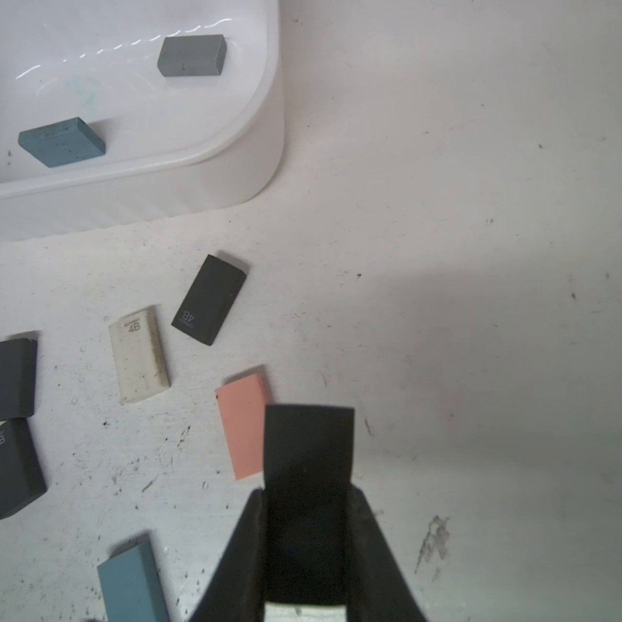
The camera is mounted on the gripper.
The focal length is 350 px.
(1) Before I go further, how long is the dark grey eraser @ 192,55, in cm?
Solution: 4.8 cm
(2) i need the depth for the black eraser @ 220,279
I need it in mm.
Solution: 202 mm
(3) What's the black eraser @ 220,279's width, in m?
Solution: 0.026 m
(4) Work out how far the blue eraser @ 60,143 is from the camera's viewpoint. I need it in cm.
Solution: 23.1 cm
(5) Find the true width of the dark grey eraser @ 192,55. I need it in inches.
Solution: 1.1 in
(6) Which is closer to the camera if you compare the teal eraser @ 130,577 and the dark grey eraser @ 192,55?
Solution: the teal eraser
